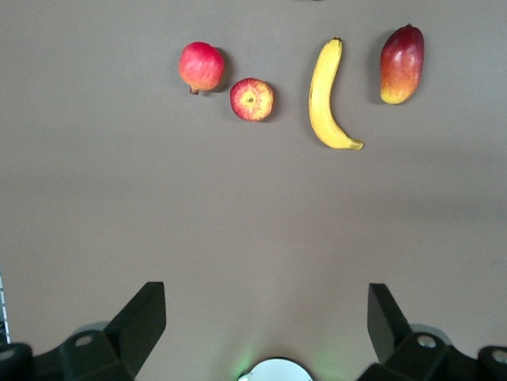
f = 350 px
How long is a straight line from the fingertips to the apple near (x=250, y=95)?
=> 0.447 m.
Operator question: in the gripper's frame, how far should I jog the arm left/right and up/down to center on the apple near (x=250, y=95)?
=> 0.051 m left; 0.150 m up.
